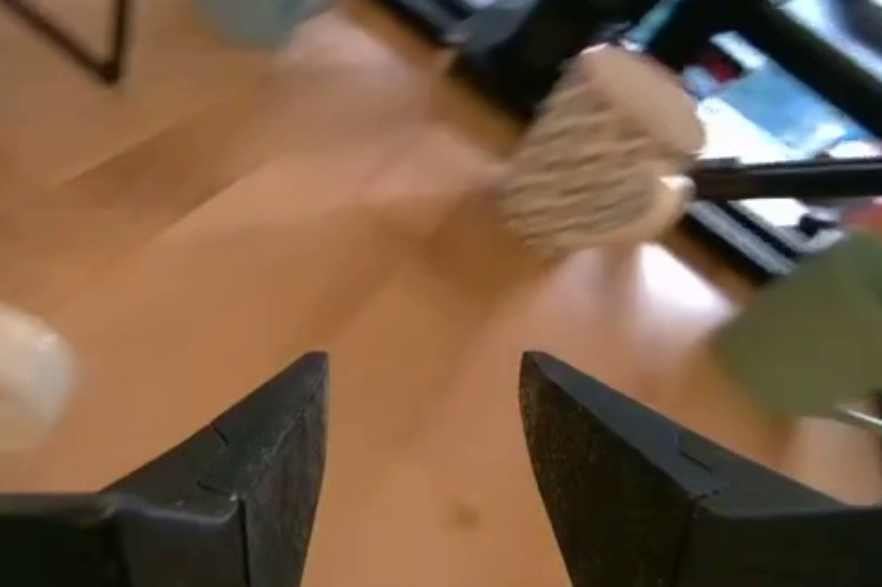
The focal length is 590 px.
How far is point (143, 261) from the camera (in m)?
0.26
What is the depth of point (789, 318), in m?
0.34
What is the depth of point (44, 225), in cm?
25.3
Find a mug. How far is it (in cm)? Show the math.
Position in the image: (833, 338)
Edges: (822, 415), (864, 234)
Apparent size = sqrt((864 - 822)^2 + (415 - 234)^2) = 186 px
True size: about 11.1 cm
Depth = focal length * true size / apparent size = 590 * 11.1 / 186 = 35.2 cm
